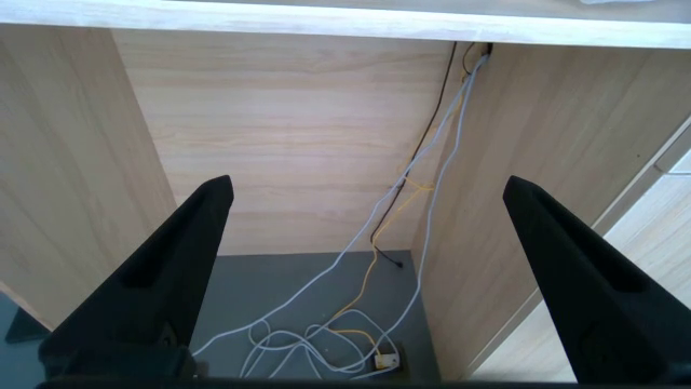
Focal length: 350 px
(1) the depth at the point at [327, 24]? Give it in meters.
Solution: 0.248 m.
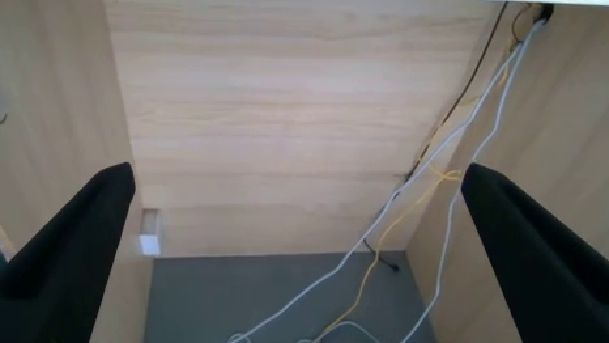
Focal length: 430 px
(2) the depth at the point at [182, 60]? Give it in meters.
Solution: 0.725 m.
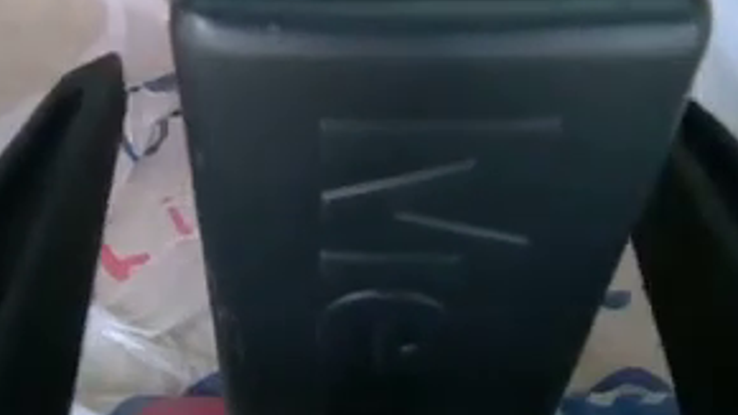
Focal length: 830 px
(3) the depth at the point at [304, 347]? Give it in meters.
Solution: 0.078 m.
